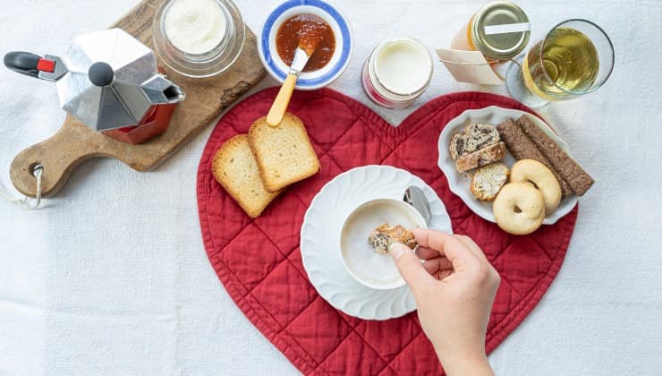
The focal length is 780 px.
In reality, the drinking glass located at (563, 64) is 6.9 cm wide.
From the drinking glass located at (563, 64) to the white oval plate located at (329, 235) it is 29.1 cm.
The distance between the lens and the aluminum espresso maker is 64.5 cm.
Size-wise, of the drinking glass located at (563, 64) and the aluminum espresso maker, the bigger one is the aluminum espresso maker.
